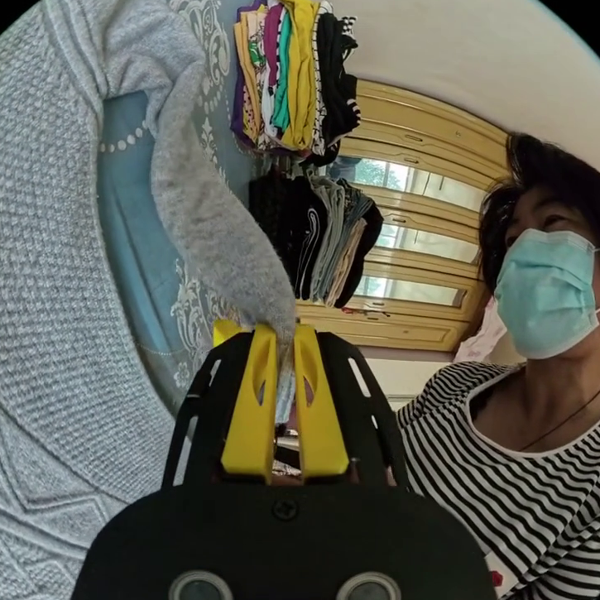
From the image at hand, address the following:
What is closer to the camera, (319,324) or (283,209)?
(283,209)

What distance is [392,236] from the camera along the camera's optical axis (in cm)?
125.2

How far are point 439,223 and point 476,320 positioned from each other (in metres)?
0.791

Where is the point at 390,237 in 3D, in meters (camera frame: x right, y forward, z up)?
(0.511, 1.257, 0.360)

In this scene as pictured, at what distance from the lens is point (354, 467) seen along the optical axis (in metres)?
0.056

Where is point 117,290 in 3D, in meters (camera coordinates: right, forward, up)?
(-0.135, 0.141, 0.012)

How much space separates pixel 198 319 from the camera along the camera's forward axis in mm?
294

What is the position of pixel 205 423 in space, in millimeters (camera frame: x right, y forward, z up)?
(-31, 65, -40)

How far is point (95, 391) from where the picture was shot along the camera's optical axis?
108 millimetres

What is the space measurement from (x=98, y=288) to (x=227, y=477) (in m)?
0.140

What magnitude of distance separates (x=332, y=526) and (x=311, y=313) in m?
1.495

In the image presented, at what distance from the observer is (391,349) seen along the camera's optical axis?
5.571 feet

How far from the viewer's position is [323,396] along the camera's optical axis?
0.257 ft

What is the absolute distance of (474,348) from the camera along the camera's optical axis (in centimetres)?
143.6

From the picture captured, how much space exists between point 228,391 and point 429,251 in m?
1.494

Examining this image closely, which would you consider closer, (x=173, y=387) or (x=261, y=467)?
(x=261, y=467)

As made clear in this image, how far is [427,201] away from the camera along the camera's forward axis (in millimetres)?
1118

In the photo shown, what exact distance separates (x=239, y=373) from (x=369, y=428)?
5.3 centimetres

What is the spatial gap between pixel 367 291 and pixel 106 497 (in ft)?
4.849

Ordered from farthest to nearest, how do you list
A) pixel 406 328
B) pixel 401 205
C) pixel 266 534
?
pixel 406 328
pixel 401 205
pixel 266 534

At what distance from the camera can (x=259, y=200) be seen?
522 mm

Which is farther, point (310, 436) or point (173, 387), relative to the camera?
point (173, 387)

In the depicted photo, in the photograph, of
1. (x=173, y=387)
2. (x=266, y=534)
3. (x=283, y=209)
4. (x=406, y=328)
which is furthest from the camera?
(x=406, y=328)
